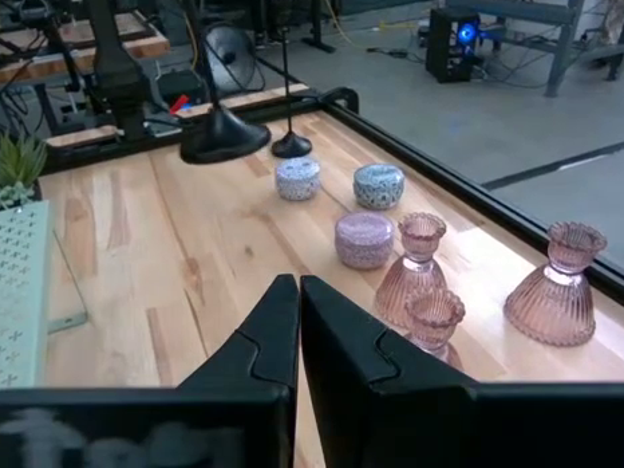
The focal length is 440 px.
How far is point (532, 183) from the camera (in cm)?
208.2
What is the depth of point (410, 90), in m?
3.265
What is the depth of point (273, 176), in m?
0.653
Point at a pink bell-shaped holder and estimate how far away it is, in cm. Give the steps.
Pixel: (551, 301)
Edge pixels: (538, 339), (592, 230)
Span in the image = √((592 - 538)² + (339 - 230)²) = 122 px
Real span ≈ 10.0 cm
Depth = focal length · real span / span in the image = 440 · 10.0 / 122 = 36.1 cm
